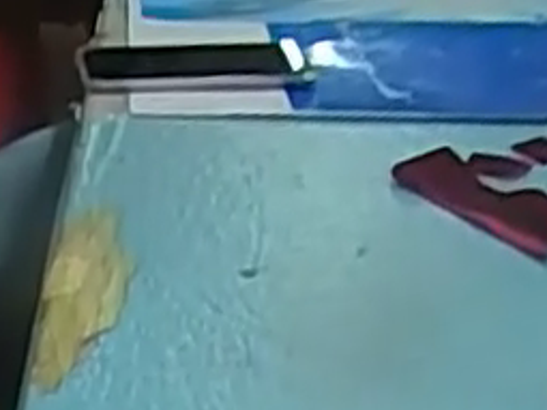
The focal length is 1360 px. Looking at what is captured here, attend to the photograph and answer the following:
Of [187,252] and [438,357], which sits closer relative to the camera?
[438,357]

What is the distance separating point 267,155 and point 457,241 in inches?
6.04

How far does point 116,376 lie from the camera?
571 mm

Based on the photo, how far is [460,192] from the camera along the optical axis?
77.6 cm

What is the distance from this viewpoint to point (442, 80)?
3.361ft

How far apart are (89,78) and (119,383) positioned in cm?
39.0

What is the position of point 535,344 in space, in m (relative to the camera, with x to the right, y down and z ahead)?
(0.115, 0.062, 0.614)

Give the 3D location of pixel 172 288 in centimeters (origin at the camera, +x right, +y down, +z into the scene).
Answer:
(-4.8, 4.0, 64.4)

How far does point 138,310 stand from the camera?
621 millimetres

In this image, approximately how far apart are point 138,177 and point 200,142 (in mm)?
68

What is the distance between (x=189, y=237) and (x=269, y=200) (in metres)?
0.070

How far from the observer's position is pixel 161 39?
102.6 centimetres

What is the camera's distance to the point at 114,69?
933 mm

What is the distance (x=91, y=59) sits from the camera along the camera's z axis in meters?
0.924

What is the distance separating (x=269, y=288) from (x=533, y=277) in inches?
5.13

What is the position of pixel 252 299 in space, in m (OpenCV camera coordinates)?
(-0.010, 0.045, 0.649)

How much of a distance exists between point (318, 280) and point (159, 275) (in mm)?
80

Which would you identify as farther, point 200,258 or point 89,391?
point 200,258

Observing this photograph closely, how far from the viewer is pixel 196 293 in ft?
2.107

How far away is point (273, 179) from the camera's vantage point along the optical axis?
0.799 metres
